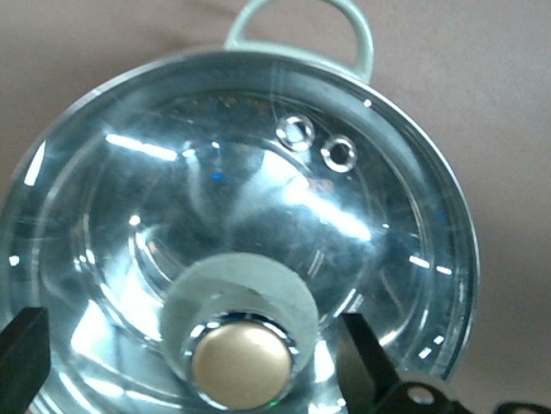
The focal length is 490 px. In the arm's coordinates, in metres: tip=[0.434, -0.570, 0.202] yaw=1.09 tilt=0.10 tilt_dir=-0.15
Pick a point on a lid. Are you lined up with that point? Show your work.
Lid: pixel (200, 158)
Spot straight below the gripper: (196, 299)
Error right in the picture ≈ 0.000 m
Error up in the picture ≈ 0.032 m
Picture right, in the arm's axes = (cos(yaw), sin(yaw)) = (cos(1.09), sin(1.09)) = (0.462, 0.887)
Picture up, in the arm's axes = (-sin(yaw), cos(yaw)) = (-0.887, 0.462)
Move = error right × picture right + error up × picture up = 0.000 × (0.462, 0.887) + 0.032 × (-0.887, 0.462) = (-0.028, 0.015) m
Goal = tip + move = (0.434, -0.570) + (-0.028, 0.015) = (0.406, -0.555) m
Length of the move = √((-0.028)² + 0.015²) = 0.032 m
Lined up (within 0.02 m)? 0.032 ≥ 0.02, so no
